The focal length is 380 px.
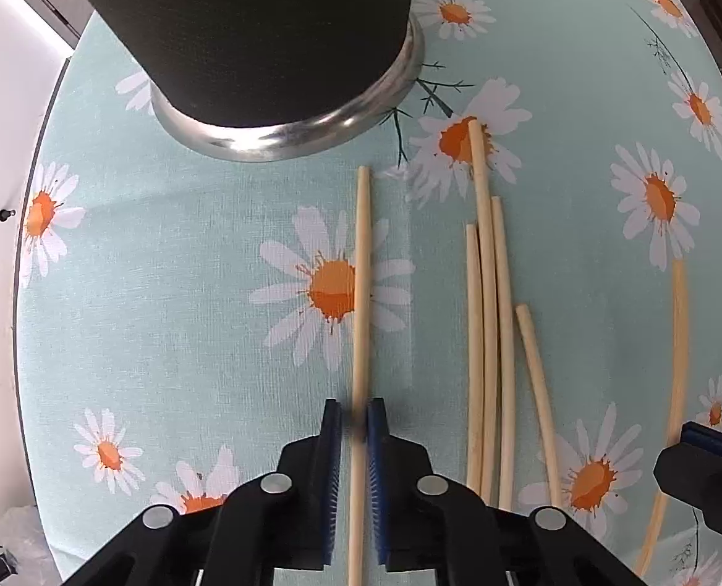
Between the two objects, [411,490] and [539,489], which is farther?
[539,489]

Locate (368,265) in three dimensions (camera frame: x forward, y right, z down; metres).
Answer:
(0.132, 0.003, -0.009)

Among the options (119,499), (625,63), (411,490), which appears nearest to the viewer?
(411,490)

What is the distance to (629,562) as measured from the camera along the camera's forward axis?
0.397 feet

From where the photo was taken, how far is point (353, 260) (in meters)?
0.132

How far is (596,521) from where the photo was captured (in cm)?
12.4

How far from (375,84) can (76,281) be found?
14.6 cm

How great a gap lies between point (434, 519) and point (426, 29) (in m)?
0.184

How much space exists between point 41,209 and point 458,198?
0.190 metres

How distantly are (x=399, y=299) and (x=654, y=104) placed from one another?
0.181 metres

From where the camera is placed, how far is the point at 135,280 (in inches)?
5.16

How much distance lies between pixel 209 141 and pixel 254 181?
26 mm

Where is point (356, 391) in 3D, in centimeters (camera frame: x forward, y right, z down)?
(12.8, -0.1, 3.4)

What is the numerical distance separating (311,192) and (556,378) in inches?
4.51

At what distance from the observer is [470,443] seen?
4.92 inches

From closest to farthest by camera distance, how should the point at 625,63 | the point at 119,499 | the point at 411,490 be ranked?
the point at 411,490 < the point at 119,499 < the point at 625,63

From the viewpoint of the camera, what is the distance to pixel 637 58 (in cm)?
14.5

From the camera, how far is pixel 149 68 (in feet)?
0.306

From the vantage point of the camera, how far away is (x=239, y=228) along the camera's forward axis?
133 mm

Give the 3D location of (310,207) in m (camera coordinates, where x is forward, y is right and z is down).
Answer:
(0.134, -0.018, -0.031)

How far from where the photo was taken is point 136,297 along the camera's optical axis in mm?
130
